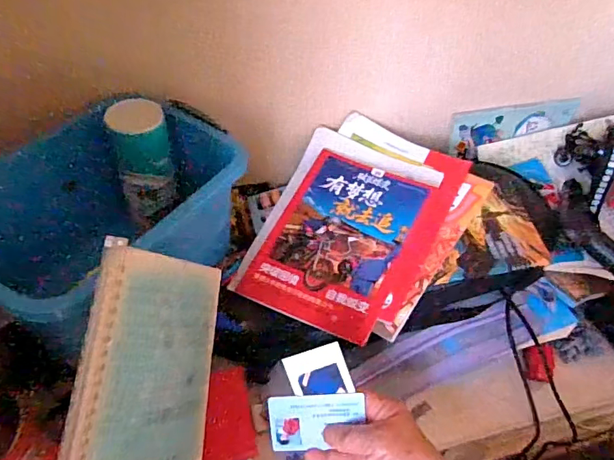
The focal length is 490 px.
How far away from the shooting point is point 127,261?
1.133 ft

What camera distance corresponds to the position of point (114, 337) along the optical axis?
34.0 cm

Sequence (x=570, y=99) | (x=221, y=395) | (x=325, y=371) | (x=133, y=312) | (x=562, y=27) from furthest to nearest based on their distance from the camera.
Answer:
(x=570, y=99), (x=562, y=27), (x=221, y=395), (x=325, y=371), (x=133, y=312)

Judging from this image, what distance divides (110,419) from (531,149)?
0.666 metres

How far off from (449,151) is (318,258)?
29.4 cm

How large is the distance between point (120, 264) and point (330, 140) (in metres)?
0.383

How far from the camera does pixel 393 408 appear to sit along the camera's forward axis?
41.8 cm

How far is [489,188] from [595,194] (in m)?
0.171

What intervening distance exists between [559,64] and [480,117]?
0.436ft

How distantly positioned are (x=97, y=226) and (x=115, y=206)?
27 millimetres

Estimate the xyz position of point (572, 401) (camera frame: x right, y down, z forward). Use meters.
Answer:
(0.333, 0.215, 0.588)

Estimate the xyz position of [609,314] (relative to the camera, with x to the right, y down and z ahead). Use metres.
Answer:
(0.386, 0.108, 0.597)

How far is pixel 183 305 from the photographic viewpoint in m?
0.403

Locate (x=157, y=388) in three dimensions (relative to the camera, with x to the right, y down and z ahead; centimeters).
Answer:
(-11.4, 12.2, 38.0)

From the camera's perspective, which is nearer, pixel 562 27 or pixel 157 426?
pixel 157 426

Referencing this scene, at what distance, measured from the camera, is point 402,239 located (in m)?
0.564

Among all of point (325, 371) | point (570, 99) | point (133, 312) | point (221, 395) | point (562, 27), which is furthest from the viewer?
point (570, 99)

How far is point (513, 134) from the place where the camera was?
0.733 m

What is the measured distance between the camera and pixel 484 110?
2.273 feet

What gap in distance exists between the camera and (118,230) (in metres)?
0.532

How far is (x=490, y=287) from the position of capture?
564mm

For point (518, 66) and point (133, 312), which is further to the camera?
point (518, 66)
